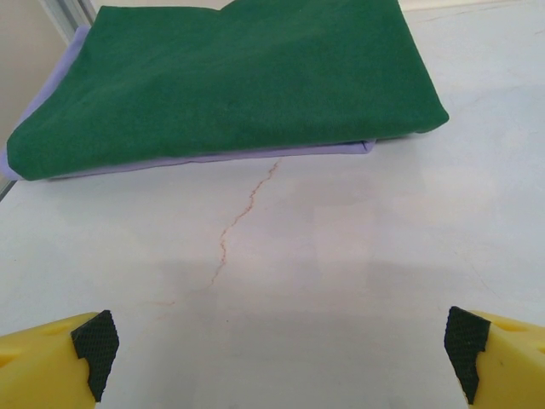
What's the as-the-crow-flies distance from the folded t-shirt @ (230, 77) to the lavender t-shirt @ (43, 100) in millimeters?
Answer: 164
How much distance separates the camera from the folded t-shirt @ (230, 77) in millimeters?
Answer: 220
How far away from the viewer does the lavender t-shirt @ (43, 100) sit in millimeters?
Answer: 267
